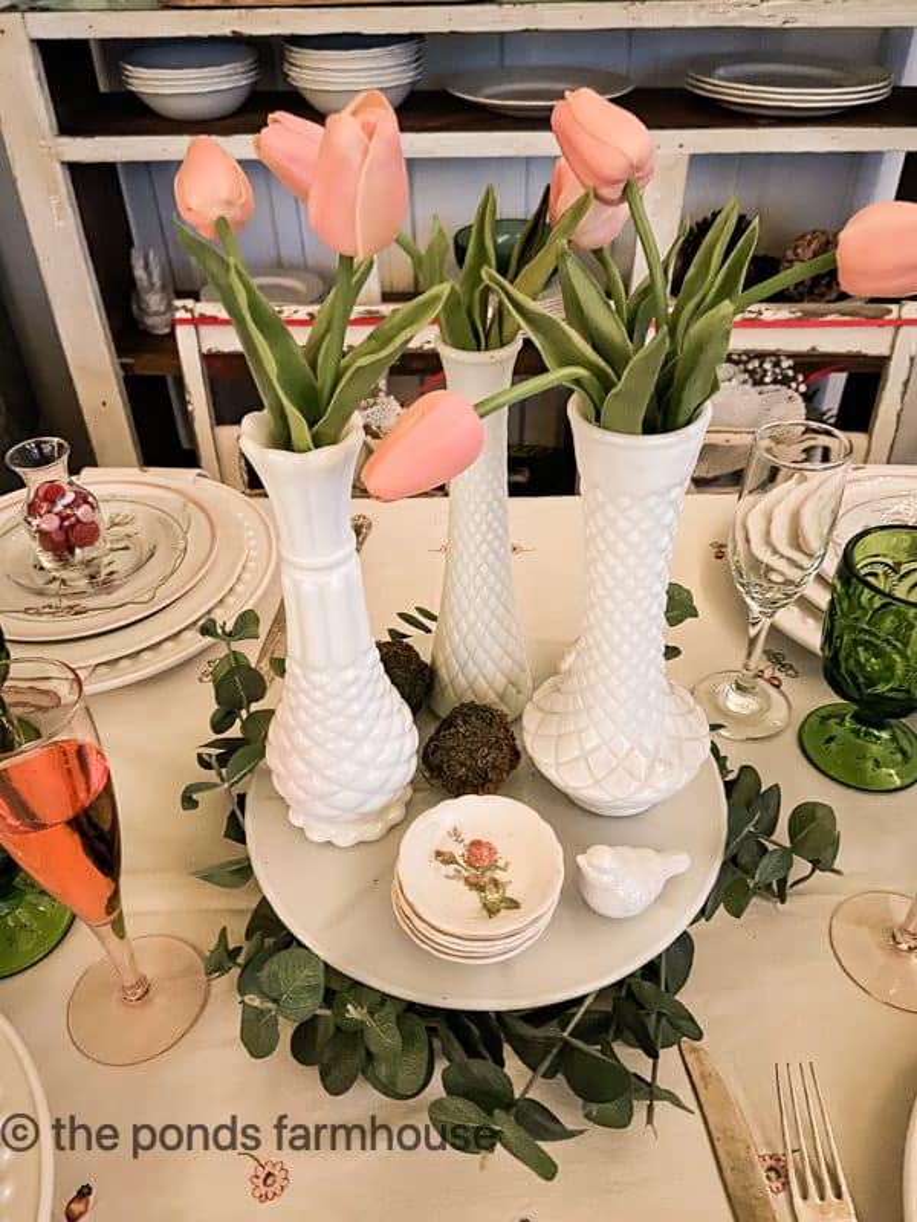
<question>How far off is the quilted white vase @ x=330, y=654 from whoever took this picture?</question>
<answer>80.3 cm</answer>
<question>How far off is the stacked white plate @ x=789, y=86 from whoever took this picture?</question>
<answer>182.3 cm</answer>
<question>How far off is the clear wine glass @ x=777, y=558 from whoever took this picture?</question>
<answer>94.9 cm</answer>
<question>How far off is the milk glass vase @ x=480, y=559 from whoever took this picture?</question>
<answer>88.0 cm</answer>
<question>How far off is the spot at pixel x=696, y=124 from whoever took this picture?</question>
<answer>178.5 cm</answer>
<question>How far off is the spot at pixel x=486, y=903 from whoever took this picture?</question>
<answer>79.3 cm</answer>
